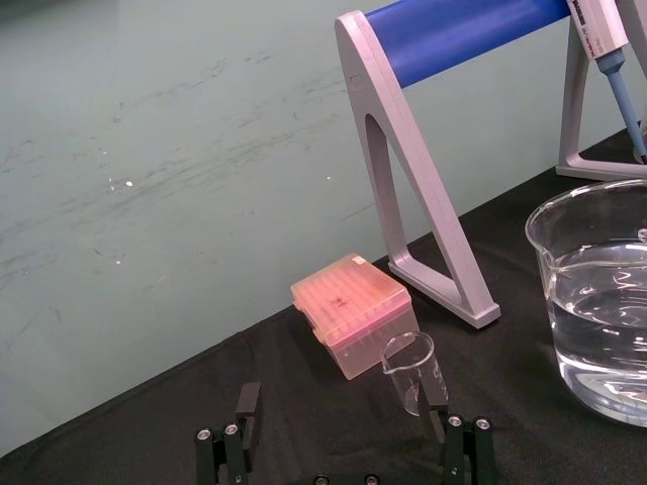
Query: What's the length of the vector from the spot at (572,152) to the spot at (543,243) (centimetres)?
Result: 27.8 cm
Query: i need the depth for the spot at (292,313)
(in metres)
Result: 0.410 m
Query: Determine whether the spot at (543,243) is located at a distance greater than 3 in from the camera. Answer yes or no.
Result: yes
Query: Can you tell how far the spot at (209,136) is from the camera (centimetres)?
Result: 58.3 cm
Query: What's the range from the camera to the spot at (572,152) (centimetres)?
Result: 41.9 cm
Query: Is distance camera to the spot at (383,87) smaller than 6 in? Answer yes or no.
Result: no
